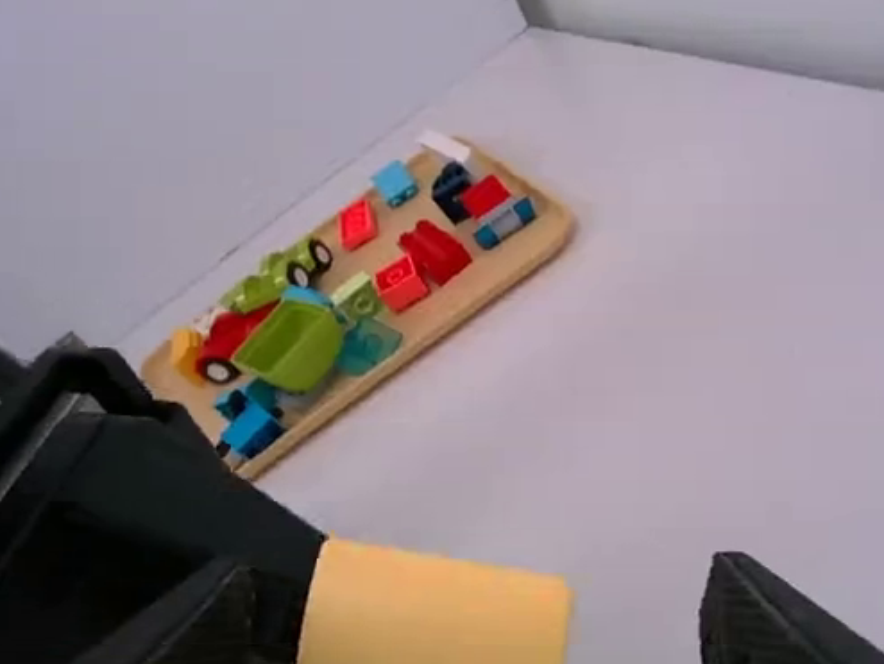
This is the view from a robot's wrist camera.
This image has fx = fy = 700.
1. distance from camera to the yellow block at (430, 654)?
7.9 centimetres
